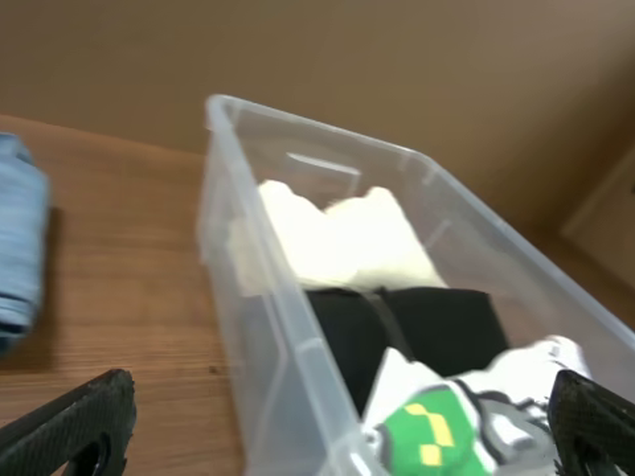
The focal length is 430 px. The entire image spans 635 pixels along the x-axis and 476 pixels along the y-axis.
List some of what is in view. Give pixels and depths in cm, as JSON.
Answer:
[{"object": "container", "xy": [228, 265], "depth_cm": 32.4}]

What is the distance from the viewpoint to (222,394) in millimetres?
294

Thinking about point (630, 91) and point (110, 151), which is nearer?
point (110, 151)

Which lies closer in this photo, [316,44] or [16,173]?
[16,173]

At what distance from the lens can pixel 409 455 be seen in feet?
0.654

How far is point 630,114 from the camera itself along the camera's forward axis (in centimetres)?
79.4

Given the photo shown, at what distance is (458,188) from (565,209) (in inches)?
23.62

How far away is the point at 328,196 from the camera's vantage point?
1.614 feet

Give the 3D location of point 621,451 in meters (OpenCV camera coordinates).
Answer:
(0.051, 0.036, 0.068)

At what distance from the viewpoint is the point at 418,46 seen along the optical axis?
593 mm

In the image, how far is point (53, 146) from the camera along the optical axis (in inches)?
18.95

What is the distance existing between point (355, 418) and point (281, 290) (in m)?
0.069

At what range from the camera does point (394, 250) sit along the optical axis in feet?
1.339

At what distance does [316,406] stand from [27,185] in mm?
318

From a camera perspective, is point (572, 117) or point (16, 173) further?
point (572, 117)

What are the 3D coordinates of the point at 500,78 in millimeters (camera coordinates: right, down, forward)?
(292, -254, 663)

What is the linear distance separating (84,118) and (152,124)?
0.076 metres

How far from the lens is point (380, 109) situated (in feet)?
2.086
